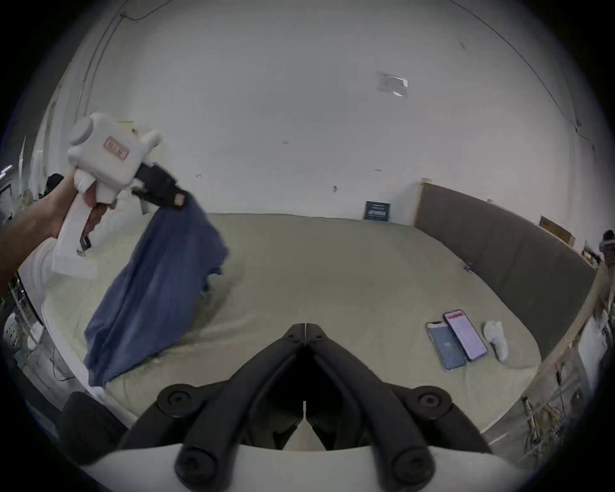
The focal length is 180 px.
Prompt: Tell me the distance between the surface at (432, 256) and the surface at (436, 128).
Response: roughly 976 millimeters

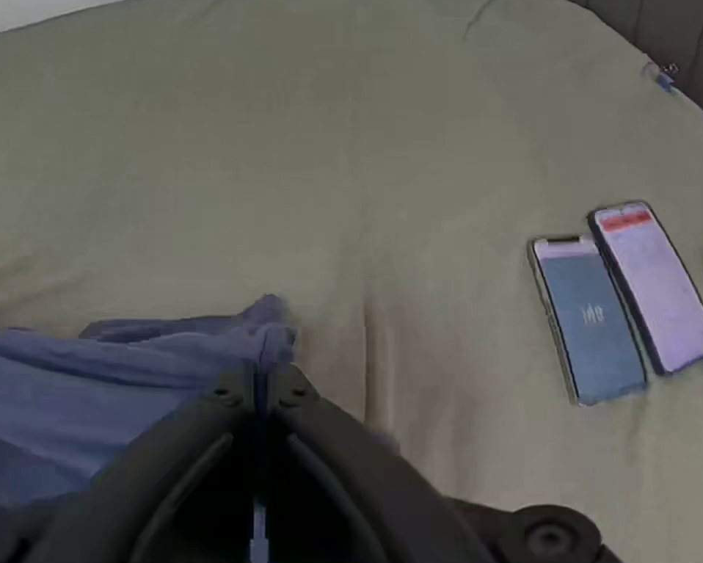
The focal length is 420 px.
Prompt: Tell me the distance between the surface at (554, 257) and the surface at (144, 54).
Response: roughly 648 millimeters

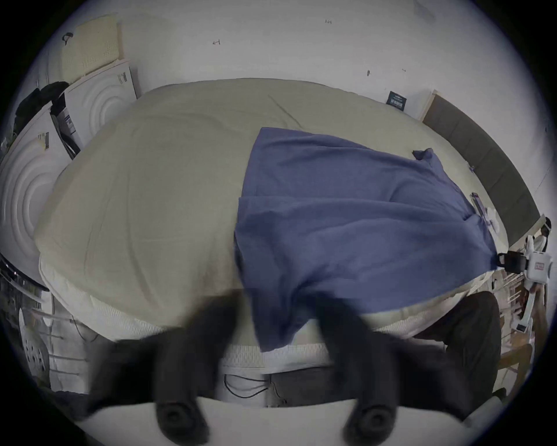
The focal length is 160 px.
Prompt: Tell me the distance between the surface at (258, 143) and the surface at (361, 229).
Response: roughly 213 millimeters

